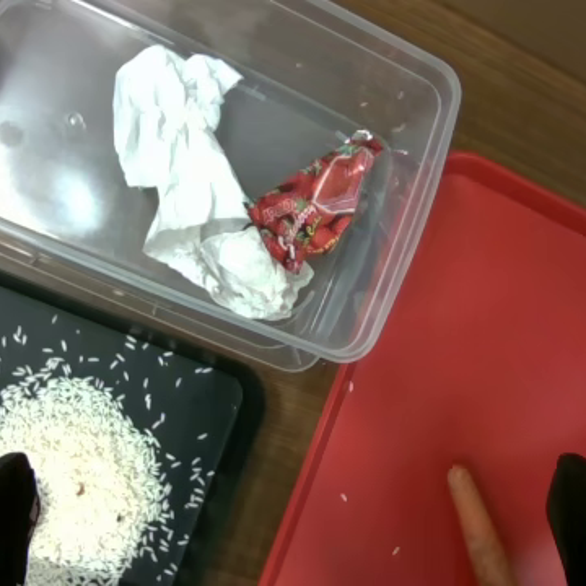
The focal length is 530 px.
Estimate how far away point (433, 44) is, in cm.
42.5
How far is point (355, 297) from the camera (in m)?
0.367
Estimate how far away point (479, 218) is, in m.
0.414
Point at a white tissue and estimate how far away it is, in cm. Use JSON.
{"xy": [189, 179], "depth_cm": 32.7}
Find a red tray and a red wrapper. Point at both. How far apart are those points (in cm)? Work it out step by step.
Red tray: pixel (557, 326), depth ~ 42.1 cm
Red wrapper: pixel (313, 212), depth ~ 35.7 cm
Difference in the image plane ~ 21.3 cm
Depth difference = 42.1 - 35.7 = 6.4 cm
Distance = sqrt(difference in the image plane**2 + depth difference**2) = sqrt(21.3**2 + 6.4**2) = 22.2 cm
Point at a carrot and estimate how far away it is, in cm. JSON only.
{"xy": [477, 529], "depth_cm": 36.6}
